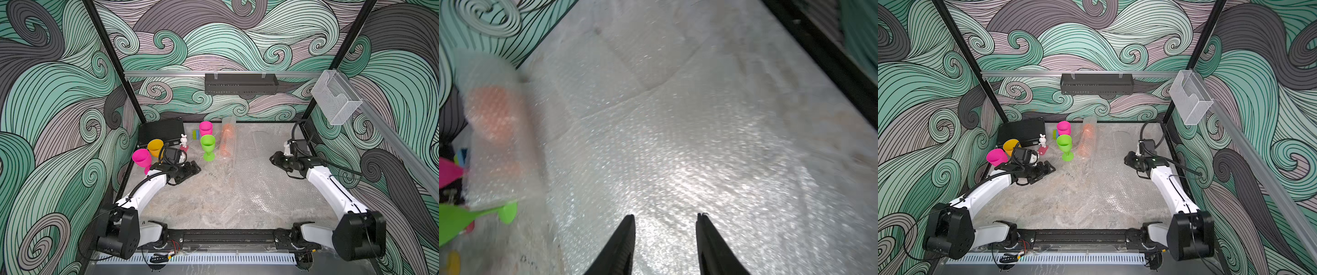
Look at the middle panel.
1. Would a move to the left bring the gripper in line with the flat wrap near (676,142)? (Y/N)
N
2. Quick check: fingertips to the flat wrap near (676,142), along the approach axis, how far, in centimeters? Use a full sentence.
The approach-axis offset between the TCP and the flat wrap near (676,142) is 15.4 centimeters.
